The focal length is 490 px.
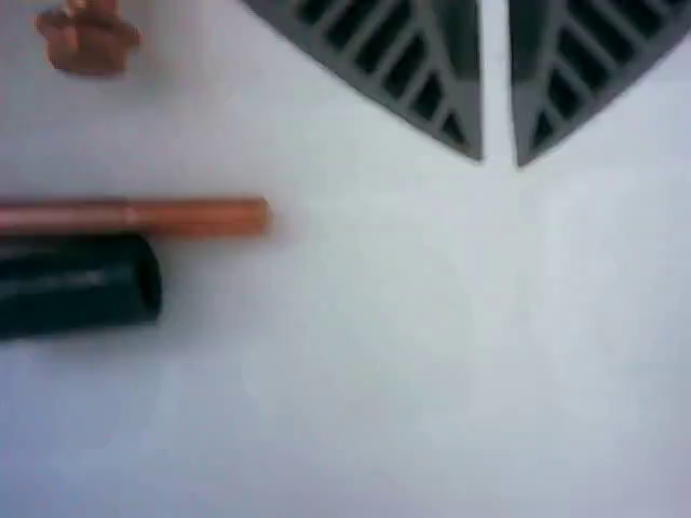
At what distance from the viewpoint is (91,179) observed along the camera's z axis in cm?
25.2

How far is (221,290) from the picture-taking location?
0.251 metres

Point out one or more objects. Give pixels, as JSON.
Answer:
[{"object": "sleeve", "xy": [81, 285]}]

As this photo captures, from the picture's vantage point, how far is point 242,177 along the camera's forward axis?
0.261m

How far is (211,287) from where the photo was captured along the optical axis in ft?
0.823

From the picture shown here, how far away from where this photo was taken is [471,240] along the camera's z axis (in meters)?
0.268

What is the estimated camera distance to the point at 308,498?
0.240m
